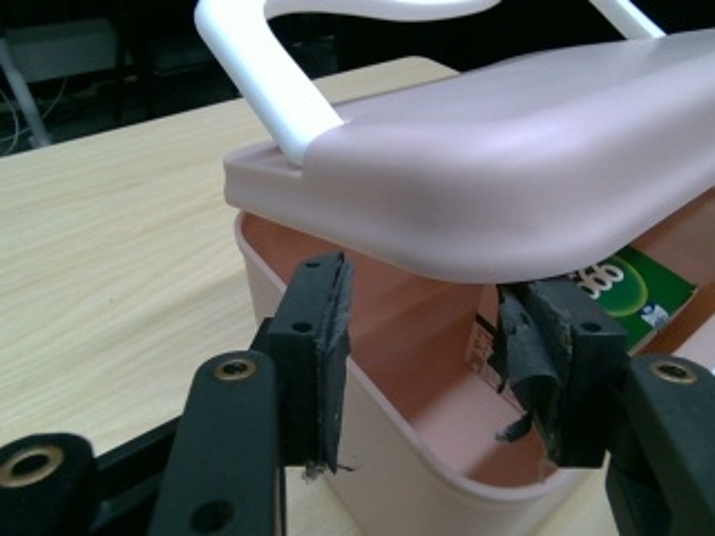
I want to know how far the spot at pixel (608, 170) is from the camera. (Unit: centimeters)
9.1cm.

What is the distance between the camera and the spot at pixel (503, 177)? (Unit: centimeters)
8.3cm.

Depth of the spot at pixel (376, 461) from the viewer? (Unit: centimeters)
16.6cm.

camera to the spot at pixel (92, 108) distance pls
(Unit: centimeters)
179.5cm.

